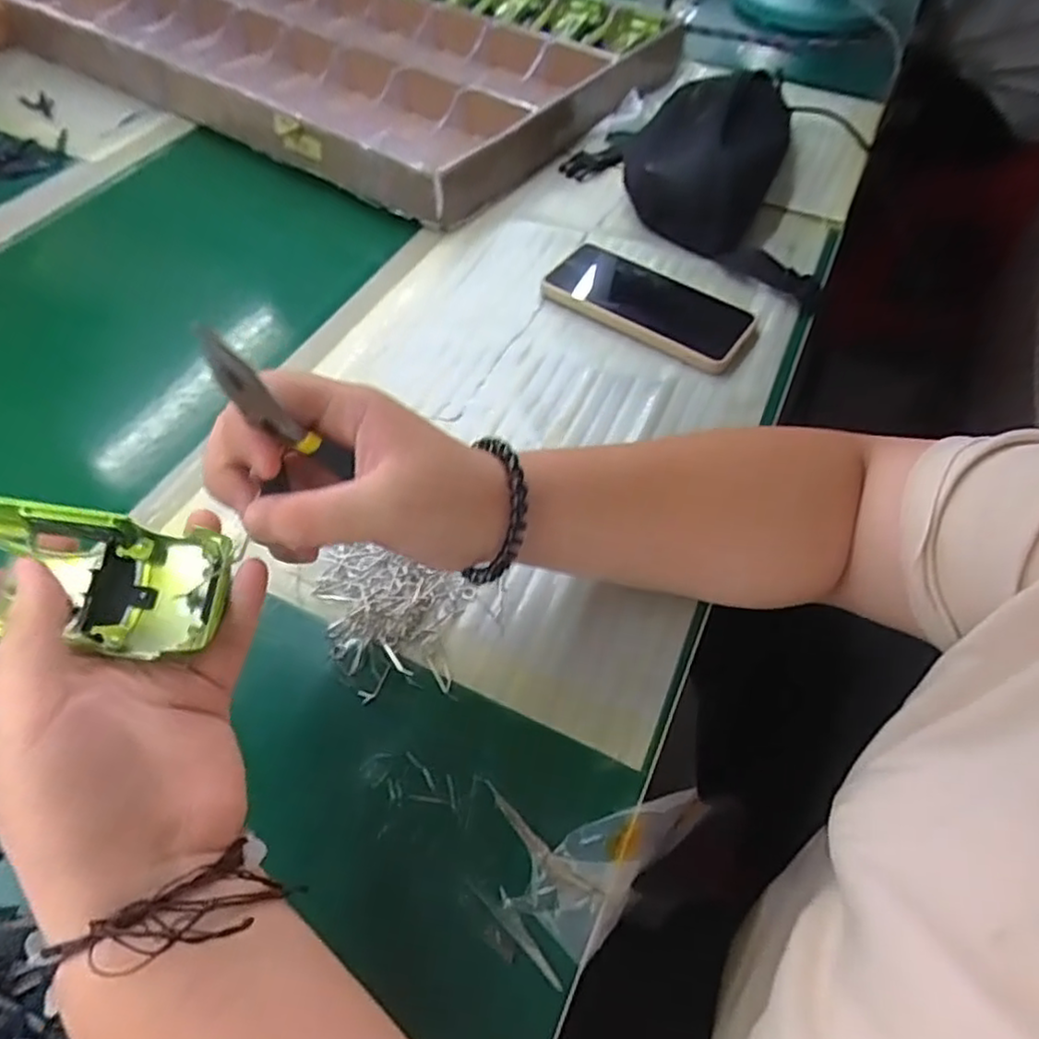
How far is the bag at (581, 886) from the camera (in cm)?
33.5
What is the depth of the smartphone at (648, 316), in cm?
54.5
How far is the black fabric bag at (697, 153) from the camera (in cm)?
64.8
